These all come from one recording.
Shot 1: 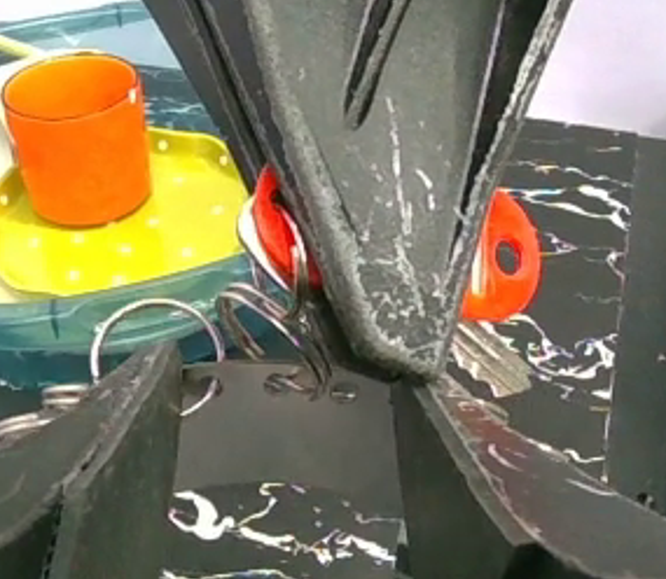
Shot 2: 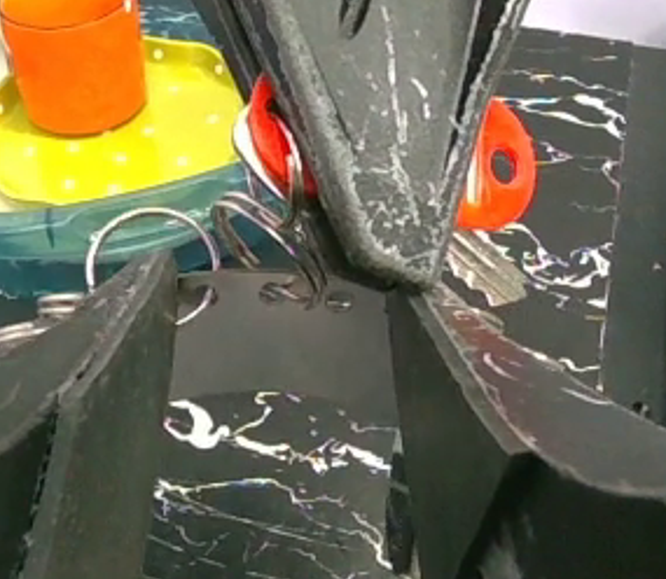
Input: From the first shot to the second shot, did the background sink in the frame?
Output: no
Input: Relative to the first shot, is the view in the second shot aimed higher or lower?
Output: lower
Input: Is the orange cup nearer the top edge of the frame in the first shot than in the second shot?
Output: no
